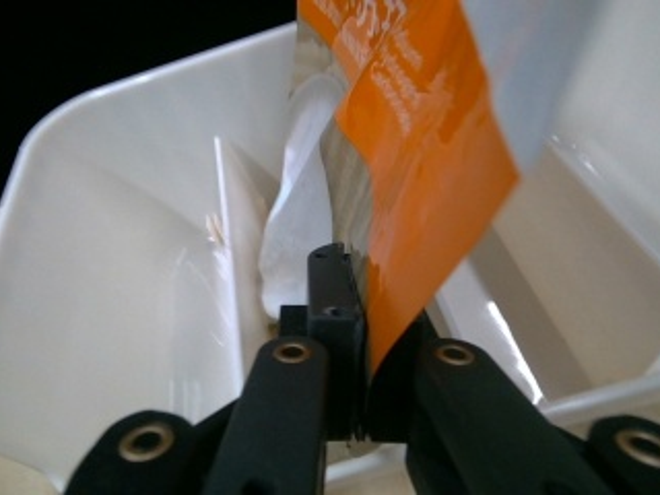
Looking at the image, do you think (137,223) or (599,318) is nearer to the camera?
(599,318)

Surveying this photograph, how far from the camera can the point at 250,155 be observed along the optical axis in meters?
0.199

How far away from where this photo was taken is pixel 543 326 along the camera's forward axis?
0.173m

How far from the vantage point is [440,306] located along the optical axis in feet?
0.614

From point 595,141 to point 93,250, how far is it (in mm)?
221

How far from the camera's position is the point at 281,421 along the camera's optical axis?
55 millimetres

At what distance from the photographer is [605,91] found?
0.643 feet

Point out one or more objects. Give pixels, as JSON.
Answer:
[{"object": "orange packet", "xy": [417, 155]}]

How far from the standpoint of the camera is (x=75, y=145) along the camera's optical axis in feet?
0.549

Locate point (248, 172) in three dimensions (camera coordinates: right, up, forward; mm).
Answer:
(-37, 34, 201)

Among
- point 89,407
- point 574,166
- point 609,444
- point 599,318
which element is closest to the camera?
point 609,444

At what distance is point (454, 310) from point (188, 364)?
11.5cm

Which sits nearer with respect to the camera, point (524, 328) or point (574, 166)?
point (524, 328)

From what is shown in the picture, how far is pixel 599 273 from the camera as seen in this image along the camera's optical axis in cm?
18.0

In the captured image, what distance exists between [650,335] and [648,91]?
92mm

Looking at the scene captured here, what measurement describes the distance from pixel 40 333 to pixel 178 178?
9.5 centimetres

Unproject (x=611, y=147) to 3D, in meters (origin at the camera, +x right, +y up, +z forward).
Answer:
(0.123, 0.044, 0.204)

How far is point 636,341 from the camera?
6.39 inches
